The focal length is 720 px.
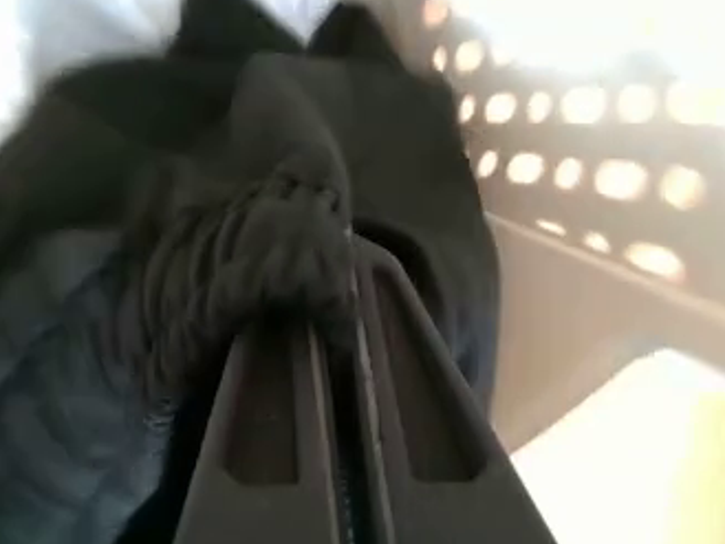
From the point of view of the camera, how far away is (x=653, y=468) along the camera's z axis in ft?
2.333

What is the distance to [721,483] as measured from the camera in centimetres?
74.1

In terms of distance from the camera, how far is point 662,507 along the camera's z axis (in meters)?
0.723

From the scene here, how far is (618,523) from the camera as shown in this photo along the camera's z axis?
70.7 cm

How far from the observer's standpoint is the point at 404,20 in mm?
491

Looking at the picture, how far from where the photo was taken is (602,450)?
68.6 centimetres

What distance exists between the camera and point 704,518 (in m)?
0.742

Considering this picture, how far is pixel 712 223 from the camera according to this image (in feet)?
0.924

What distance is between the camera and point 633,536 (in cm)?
71.7
